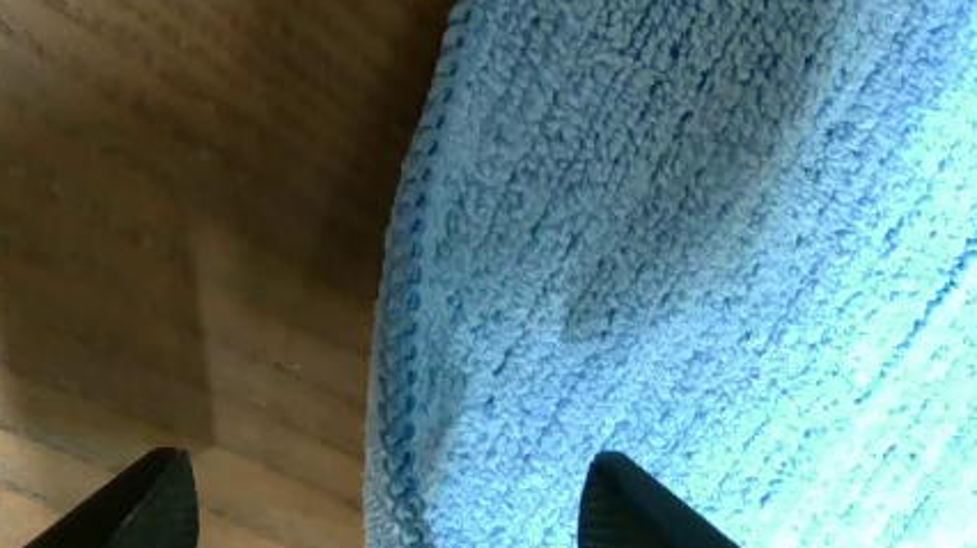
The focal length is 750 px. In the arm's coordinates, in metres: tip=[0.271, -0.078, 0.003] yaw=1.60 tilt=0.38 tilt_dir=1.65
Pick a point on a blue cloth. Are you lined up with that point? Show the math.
Blue cloth: at (751, 246)
Going straight down, the gripper lands at: (373, 489)
Error right in the picture ≈ 0.068 m
Error up in the picture ≈ 0.019 m
Picture right, in the arm's axes = (cos(yaw), sin(yaw)) = (cos(1.60), sin(1.60)) = (-0.029, 1.000)
Picture up, in the arm's axes = (-sin(yaw), cos(yaw)) = (-1.000, -0.029)
Move = error right · picture right + error up · picture up = 0.068 · (-0.029, 1.000) + 0.019 · (-1.000, -0.029) = (-0.021, 0.067) m
Target = tip + move = (0.271, -0.078) + (-0.021, 0.067) = (0.250, -0.011) m
Length of the move = √((-0.021)² + 0.067²) = 0.070 m
Lined up (within 0.02 m)? 0.070 ≥ 0.02, so no
